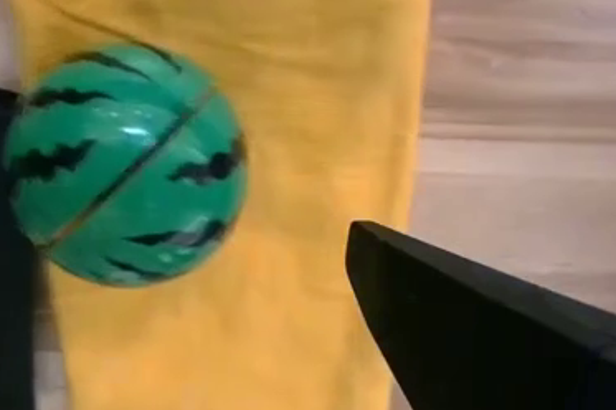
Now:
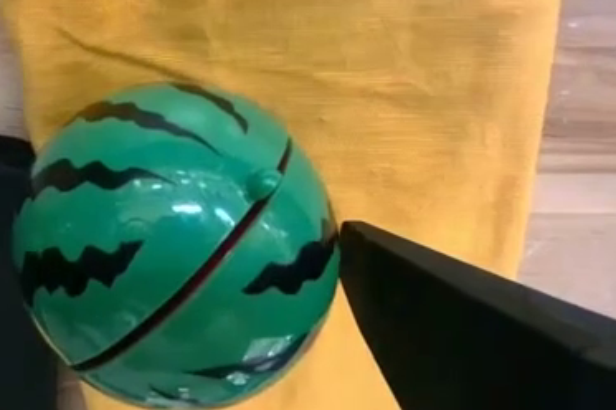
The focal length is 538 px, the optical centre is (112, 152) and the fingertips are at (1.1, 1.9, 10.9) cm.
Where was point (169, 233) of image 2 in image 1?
[117, 136]
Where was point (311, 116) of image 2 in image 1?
[239, 78]
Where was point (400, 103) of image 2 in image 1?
[308, 71]
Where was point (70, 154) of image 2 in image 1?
[49, 83]
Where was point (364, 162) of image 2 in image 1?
[283, 119]
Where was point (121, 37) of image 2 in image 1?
[94, 8]
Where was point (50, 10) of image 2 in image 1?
out of view
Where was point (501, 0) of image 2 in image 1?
out of view
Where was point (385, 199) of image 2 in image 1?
[301, 150]
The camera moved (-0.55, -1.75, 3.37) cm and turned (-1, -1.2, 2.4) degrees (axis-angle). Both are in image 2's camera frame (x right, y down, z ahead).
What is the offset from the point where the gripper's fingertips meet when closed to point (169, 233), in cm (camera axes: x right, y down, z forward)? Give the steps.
Same point in image 1: (117, 136)
Lens distortion: small
With the camera's turn undone = (117, 136) rotated by (1, 1.2, -2.4) degrees = (127, 126)
Shift in y = 126 − 233 = -107 px
Pixels from centre = 126 − 152 = -26 px
Depth = (focal length × move down − pixels from centre × move ahead) / shift = (538 × (-1.75) − (-26) × 3.37) / (-107) = (-941.5 − (-87.62)) / (-107) = -853.88 / (-107) = 8.0 cm
Right of the camera = (x − centre x) × depth / focal length = (169 − 112) × 8.0 / 538 = 0.8 cm
Down from the camera = (y − centre y) × depth / focal length = (233 − 152) × 8.0 / 538 = 1.2 cm
Offset = (right, down, depth) − fingertips = (0.8, 1.2, 8.0) − (1.1, 1.9, 10.9) = (-0.3, -0.7, -2.9) cm
Between the fingers? maybe
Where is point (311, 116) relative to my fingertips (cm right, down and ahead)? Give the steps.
Same point in image 1: (239, 78)
Lens distortion: small
With the camera's turn undone = (239, 78) rotated by (1, 1.2, -2.4) degrees = (248, 62)
Shift in x = 248 − 311 = -63 px
Pixels from centre = 248 − 112 = 136 px
Depth = (focal length × move right − pixels from centre × move ahead) / shift = (538 × (-0.55) − 136 × 3.37) / (-63) = (-295.9 − 458.32) / (-63) = -754.22 / (-63) = 12.0 cm
Right of the camera = (x − centre x) × depth / focal length = (311 − 112) × 12.0 / 538 = 4.4 cm
Down from the camera = (y − centre y) × depth / focal length = (116 − 152) × 12.0 / 538 = -0.8 cm
Offset = (right, down, depth) − fingertips = (4.4, -0.8, 12.0) − (1.1, 1.9, 10.9) = (3.3, -2.7, 1.1) cm
Between the fingers? no
